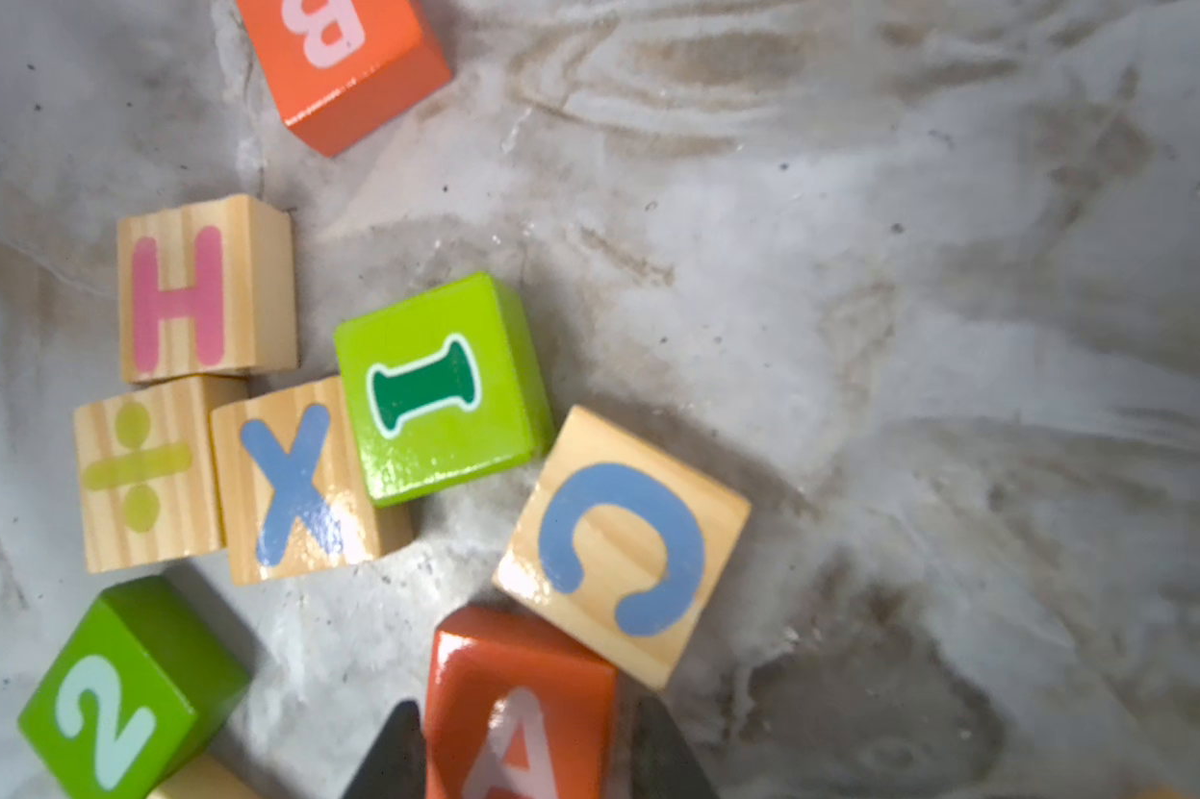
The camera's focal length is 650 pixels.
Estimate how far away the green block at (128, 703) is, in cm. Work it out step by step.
Actual span ≈ 3.0 cm
Edges: (65, 645), (188, 758)
Apparent span = √((188 − 65)² + (758 − 645)²) = 167 px
Distance from the camera = focal length × actual span ÷ apparent span = 650 × 3.0 ÷ 167 = 11.7 cm
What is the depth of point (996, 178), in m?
0.101
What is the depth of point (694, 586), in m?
0.094
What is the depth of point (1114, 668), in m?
0.093
